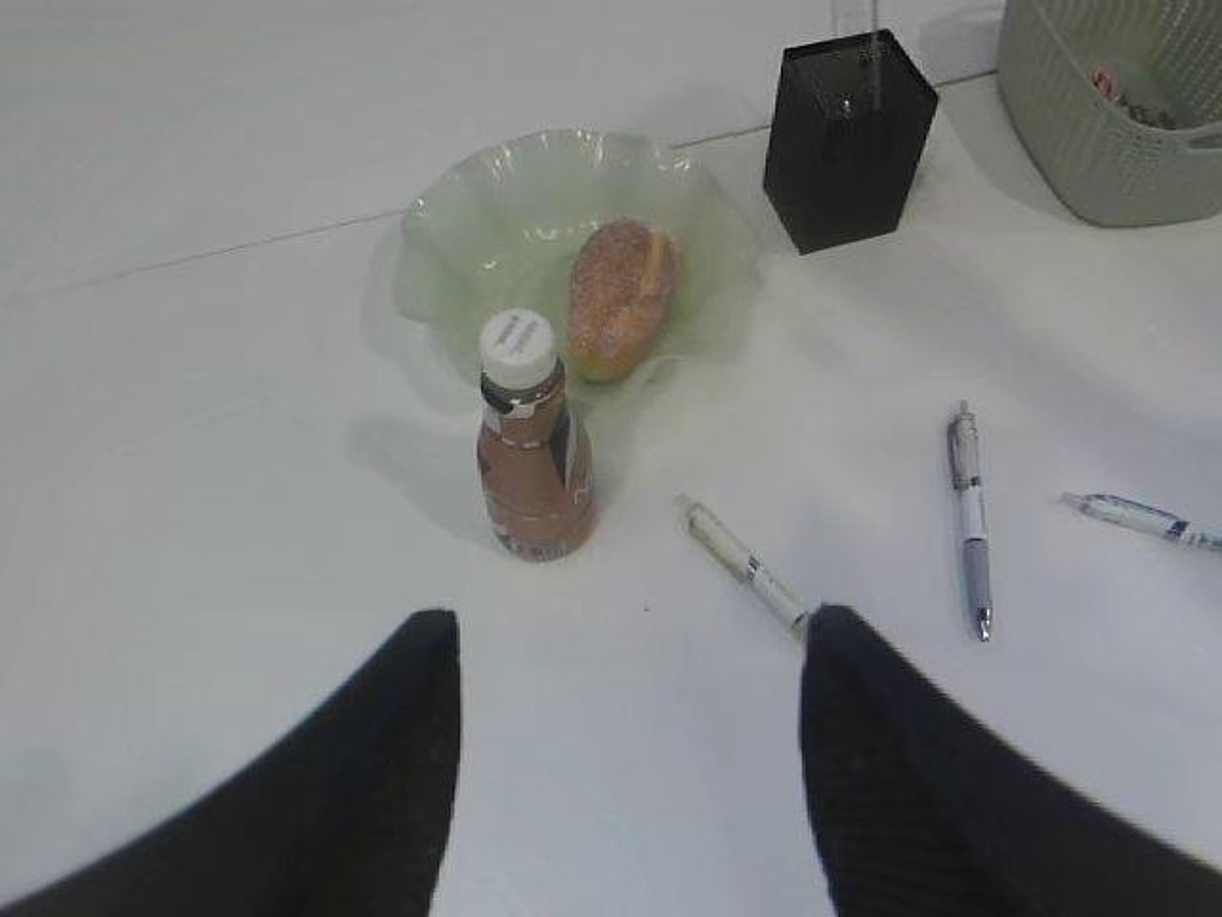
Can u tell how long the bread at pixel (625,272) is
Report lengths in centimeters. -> 9.8 centimeters.
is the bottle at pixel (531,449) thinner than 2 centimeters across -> Nope.
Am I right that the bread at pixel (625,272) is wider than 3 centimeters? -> Yep.
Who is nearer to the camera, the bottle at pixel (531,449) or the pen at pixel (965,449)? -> The bottle.
